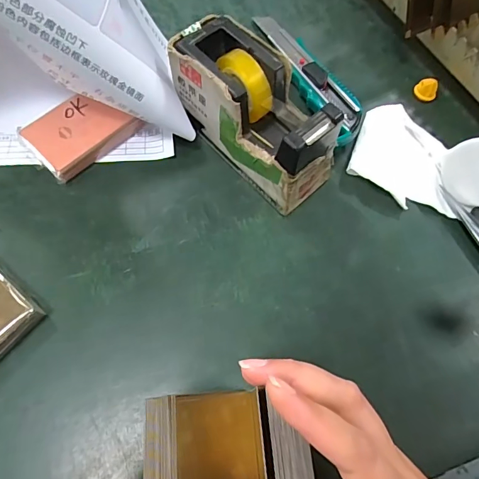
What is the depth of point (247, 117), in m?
0.27
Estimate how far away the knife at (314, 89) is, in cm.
35.9
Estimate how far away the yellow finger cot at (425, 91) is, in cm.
36.5
